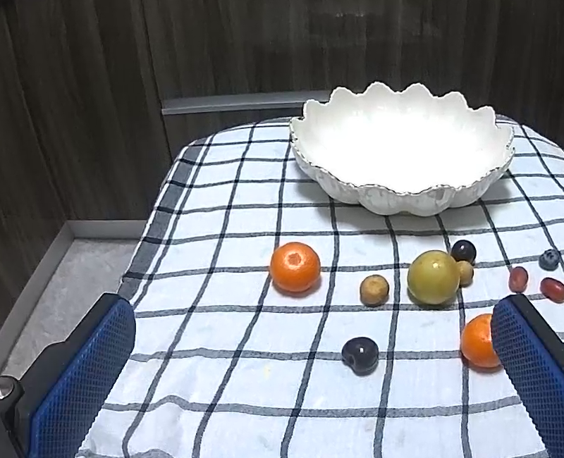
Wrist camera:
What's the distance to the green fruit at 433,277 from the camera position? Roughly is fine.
Maybe 35 cm.
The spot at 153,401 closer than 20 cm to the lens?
Nope.
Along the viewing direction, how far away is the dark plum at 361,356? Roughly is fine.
The depth is 31 cm.
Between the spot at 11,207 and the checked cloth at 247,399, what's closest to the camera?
The checked cloth at 247,399 is the nearer one.
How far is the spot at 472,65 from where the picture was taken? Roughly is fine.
Approximately 83 cm.
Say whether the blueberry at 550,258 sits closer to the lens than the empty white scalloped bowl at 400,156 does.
Yep.
